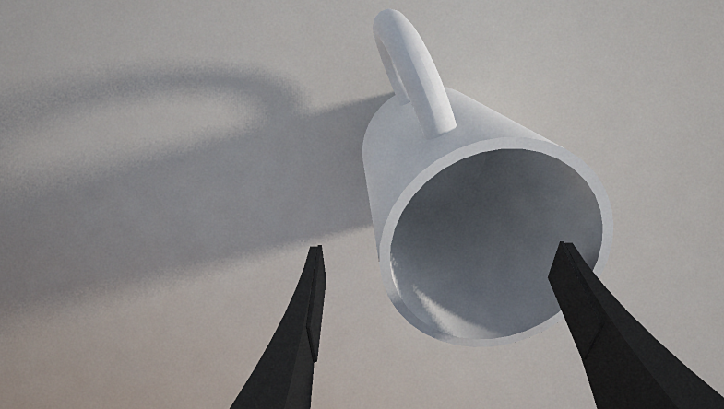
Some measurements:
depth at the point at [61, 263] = 23.7 centimetres
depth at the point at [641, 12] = 20.0 centimetres
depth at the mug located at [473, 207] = 20.9 centimetres
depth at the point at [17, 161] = 21.5 centimetres
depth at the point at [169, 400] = 27.6 centimetres
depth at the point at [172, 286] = 24.5 centimetres
